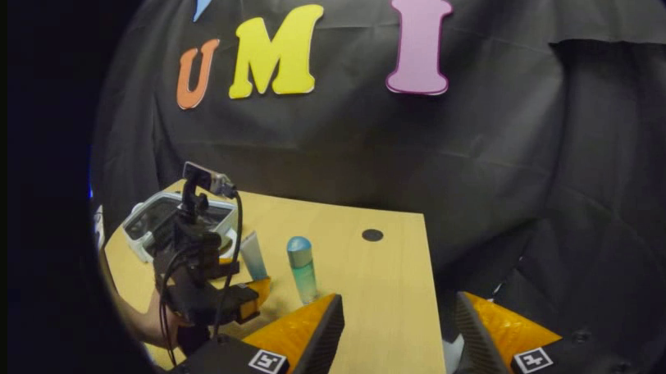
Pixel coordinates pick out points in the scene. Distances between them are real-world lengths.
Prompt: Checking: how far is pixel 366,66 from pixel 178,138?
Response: 73.0 cm.

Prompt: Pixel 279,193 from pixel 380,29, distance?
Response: 67.0 cm.

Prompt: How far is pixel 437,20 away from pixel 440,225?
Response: 71.5 cm.

